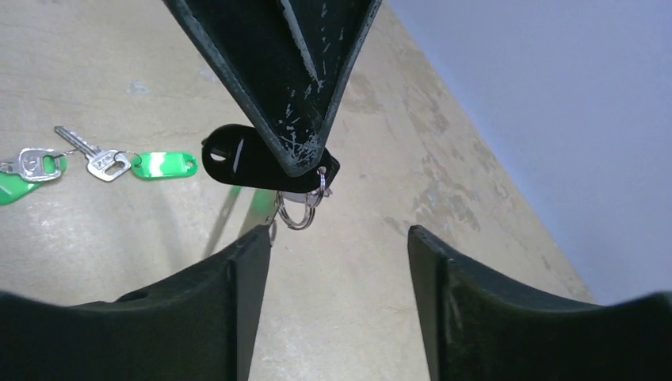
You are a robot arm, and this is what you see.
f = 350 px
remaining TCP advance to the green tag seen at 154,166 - 99 millimeters
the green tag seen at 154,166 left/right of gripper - left
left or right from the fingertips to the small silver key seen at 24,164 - left
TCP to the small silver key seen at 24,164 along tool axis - 68 millimeters
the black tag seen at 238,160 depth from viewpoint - 119 millimeters
